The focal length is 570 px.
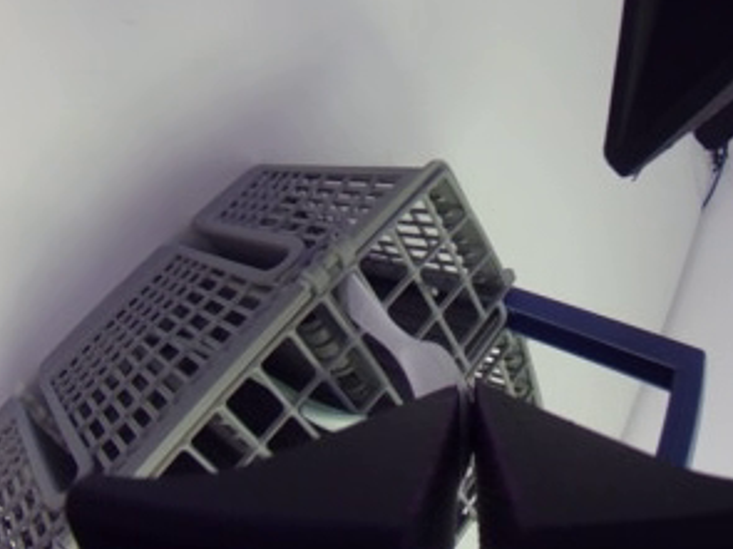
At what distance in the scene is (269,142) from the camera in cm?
27.6

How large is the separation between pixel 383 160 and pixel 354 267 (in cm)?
18.1

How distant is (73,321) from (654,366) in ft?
0.752

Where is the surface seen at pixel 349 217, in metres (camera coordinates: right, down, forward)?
(-0.006, -0.018, 0.177)

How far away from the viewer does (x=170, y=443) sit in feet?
0.426

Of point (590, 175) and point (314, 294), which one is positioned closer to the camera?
point (314, 294)

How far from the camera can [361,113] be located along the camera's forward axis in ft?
1.023

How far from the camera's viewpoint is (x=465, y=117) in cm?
37.2

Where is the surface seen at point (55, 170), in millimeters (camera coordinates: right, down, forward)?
(-131, -41, 208)

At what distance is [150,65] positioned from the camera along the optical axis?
22.6cm

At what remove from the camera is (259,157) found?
10.80 inches

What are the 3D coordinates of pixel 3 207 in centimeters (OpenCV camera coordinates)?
(-15.0, -2.4, 19.5)

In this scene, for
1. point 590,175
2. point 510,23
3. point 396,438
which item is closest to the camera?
point 396,438

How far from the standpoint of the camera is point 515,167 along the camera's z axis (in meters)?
0.421

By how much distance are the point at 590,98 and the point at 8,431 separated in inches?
20.45

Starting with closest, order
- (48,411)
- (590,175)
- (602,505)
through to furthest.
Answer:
(602,505) → (48,411) → (590,175)

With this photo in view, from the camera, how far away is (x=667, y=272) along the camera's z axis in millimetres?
715

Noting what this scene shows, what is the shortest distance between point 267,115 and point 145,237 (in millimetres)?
85

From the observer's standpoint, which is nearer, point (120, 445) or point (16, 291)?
point (120, 445)

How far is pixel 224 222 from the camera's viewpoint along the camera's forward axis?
0.229m

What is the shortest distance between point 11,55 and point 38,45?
1.3 cm

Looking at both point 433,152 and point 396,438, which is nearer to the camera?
point 396,438

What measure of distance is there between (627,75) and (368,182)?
0.094 meters
